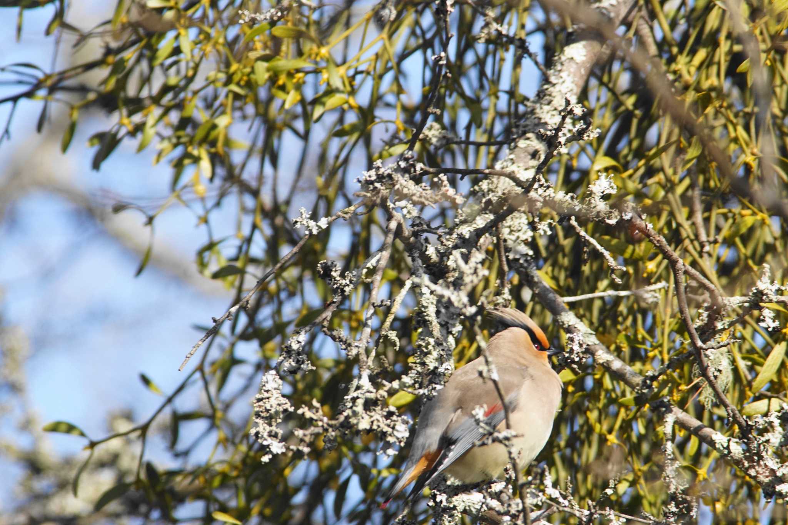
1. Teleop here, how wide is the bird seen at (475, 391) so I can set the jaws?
approx. 3.4 inches
